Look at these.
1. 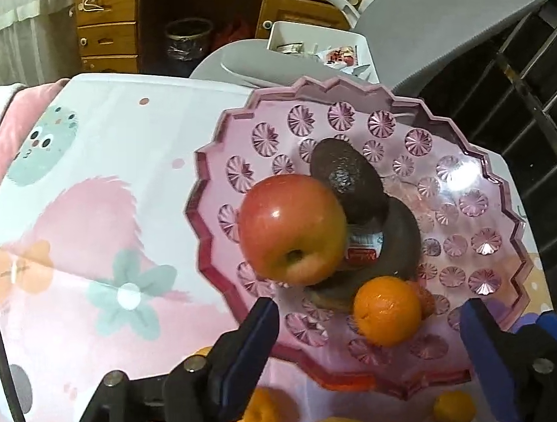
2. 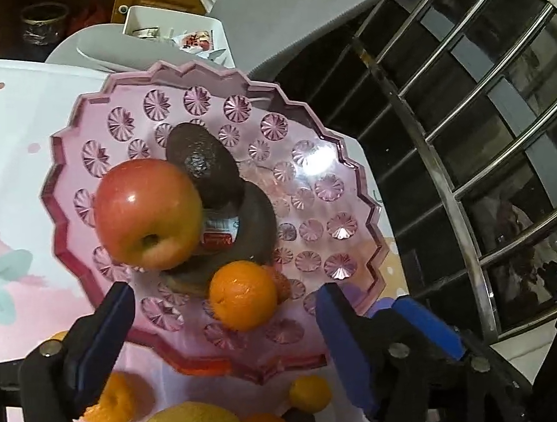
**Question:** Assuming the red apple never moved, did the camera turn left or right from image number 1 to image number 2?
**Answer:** Right

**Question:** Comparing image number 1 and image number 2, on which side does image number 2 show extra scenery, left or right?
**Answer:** Right

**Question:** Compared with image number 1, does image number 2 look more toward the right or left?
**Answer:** Right

